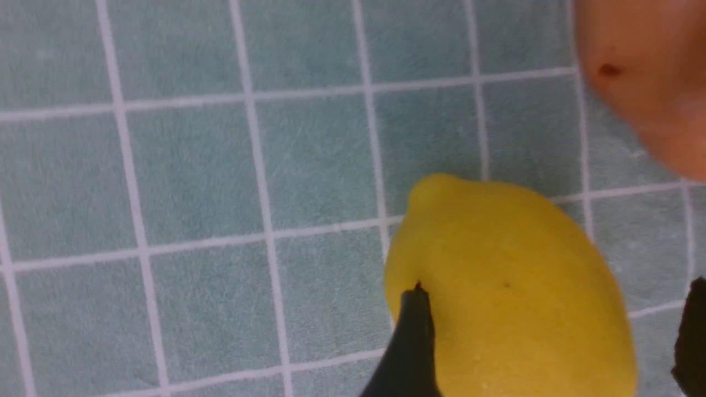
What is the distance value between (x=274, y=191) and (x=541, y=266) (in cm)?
8.8

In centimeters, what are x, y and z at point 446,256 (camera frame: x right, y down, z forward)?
(2.1, 1.2, 12.7)

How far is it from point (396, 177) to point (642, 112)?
0.080 m

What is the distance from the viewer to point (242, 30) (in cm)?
16.3

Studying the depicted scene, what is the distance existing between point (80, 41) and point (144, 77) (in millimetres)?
21

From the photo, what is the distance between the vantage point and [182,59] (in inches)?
6.29

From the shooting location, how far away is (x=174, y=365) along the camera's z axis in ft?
0.543

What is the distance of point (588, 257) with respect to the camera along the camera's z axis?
133 millimetres

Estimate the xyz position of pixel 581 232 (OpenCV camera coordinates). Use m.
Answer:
(0.061, 0.007, 0.140)

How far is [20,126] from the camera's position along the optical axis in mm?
152

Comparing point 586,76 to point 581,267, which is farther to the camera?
point 586,76

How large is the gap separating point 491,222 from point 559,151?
7.6 cm

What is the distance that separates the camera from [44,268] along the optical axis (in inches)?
6.12

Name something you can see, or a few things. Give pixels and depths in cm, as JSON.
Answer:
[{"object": "potato", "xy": [645, 71], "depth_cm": 14.7}, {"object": "yellow lemon", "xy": [507, 286], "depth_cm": 12.1}]

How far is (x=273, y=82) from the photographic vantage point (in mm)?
165

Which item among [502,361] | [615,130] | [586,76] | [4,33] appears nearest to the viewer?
[502,361]

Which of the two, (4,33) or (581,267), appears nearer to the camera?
(581,267)

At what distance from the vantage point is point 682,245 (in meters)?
0.202
